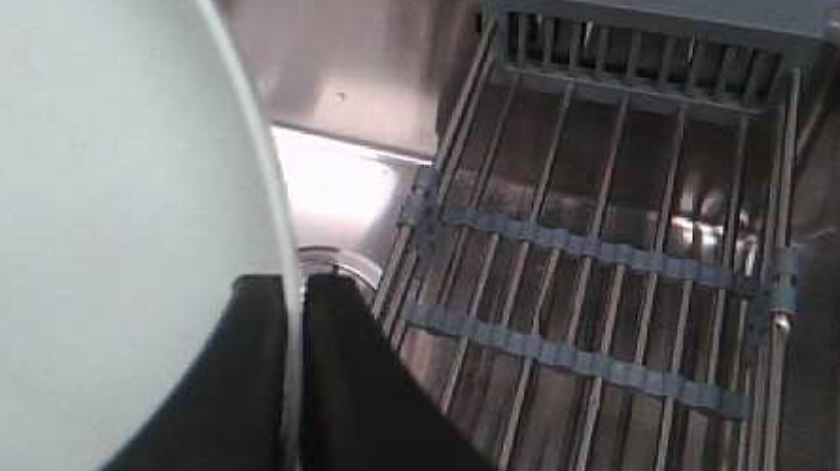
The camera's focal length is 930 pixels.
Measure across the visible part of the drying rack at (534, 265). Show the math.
Actual size ≈ 18.5 cm
Endpoints: (392, 251), (794, 293)
Size in the image = √((794 − 392)² + (293 − 251)²) = 404 px
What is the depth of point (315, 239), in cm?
69.8
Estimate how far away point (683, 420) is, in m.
0.466
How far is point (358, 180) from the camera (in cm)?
72.6
